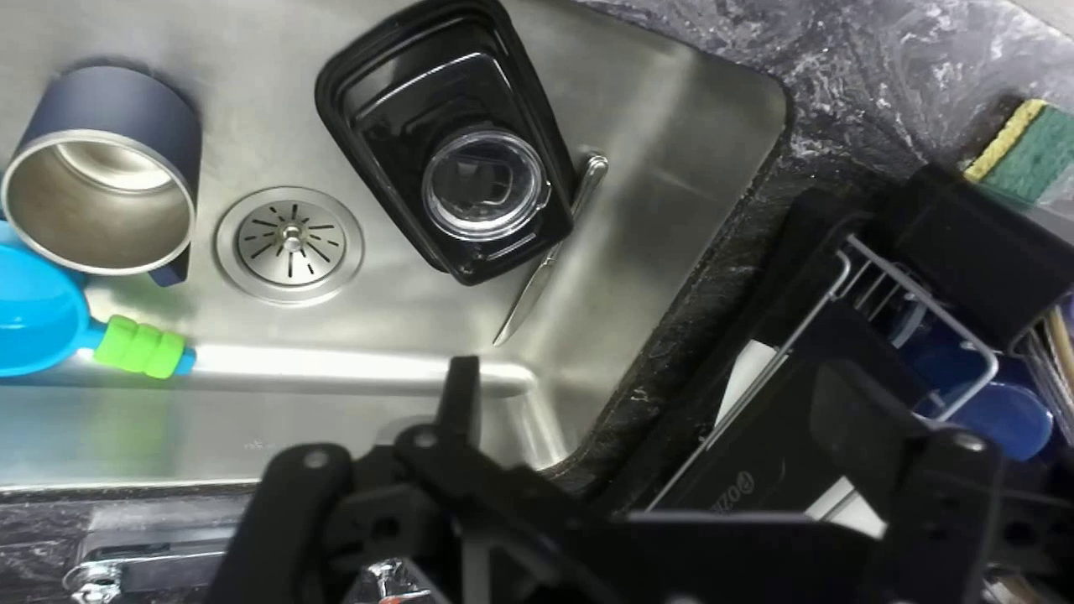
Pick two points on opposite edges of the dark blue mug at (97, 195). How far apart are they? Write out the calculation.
Physical span ≈ 12.4 cm
Edges: (87, 271), (117, 66)
Span in the image = √((117 − 87)² + (271 − 66)²) = 207 px
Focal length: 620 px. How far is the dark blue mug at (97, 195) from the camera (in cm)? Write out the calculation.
Distance = focal length × physical span ÷ span in the image = 620 × 12.4 ÷ 207 = 37.1 cm
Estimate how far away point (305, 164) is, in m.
0.451
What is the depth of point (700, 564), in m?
0.083
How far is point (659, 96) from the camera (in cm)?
48.5
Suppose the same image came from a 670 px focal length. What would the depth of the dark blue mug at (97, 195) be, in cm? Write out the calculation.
Distance = focal length × physical span ÷ span in the image = 670 × 12.4 ÷ 207 = 40.1 cm
